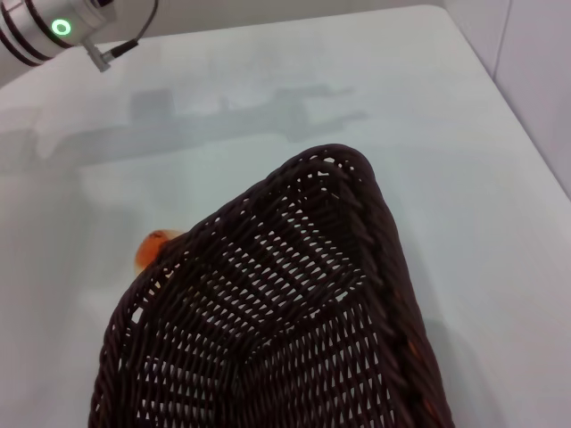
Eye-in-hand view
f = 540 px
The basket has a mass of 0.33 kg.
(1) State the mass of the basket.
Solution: 0.33 kg
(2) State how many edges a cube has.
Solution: 12 edges
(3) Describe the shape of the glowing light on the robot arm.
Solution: It is a small round ring.
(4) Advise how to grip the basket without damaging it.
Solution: Grip it gently by its thick rim so the woven strands aren't bent or crushed.
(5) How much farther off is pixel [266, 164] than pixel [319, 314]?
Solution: 12.9 cm
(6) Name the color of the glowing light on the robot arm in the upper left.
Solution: Green
